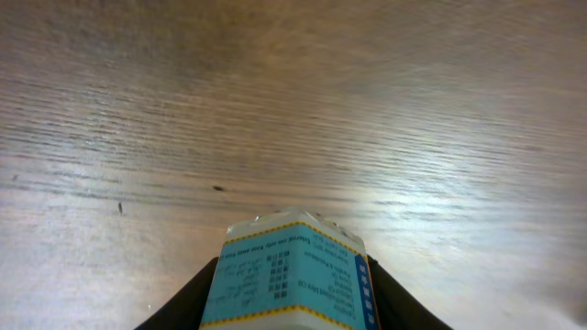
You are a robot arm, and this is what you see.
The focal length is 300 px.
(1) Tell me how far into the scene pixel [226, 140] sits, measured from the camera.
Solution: about 5.3 inches
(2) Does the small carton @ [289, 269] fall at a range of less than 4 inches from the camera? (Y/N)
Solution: Y
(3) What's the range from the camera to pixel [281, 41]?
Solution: about 4.3 inches
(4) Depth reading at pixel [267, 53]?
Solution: about 4.4 inches
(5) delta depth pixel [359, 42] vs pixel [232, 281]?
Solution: about 1.6 inches
